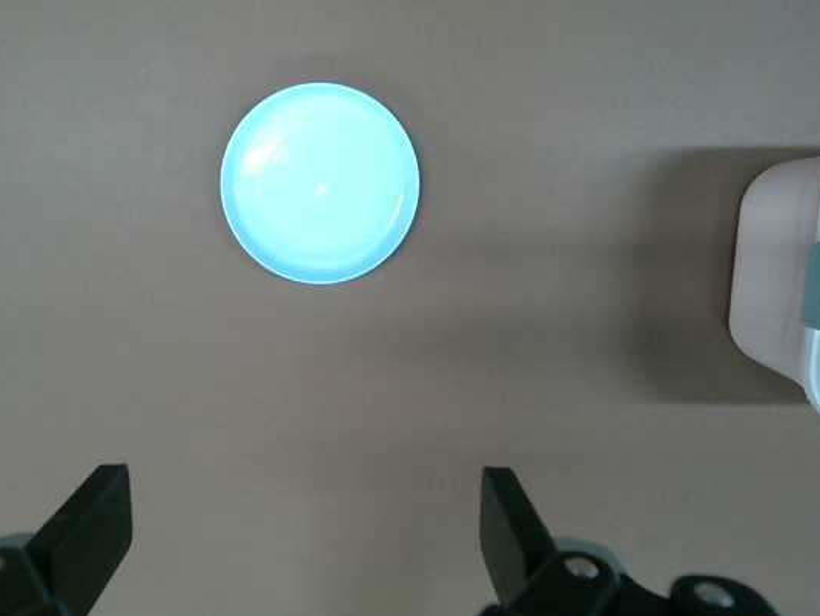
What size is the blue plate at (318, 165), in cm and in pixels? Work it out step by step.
Actual size ≈ 18.6 cm
Edges: (320, 83), (320, 283)
Apparent size = 283 − 83 = 200 px
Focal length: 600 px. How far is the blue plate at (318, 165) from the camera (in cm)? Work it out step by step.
Depth = focal length × actual size ÷ apparent size = 600 × 18.6 ÷ 200 = 55.8 cm
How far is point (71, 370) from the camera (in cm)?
60.2
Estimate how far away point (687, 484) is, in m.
0.624
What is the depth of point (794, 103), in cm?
56.5
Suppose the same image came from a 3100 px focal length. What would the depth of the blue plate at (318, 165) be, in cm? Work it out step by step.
Depth = focal length × actual size ÷ apparent size = 3100 × 18.6 ÷ 200 = 288.3 cm
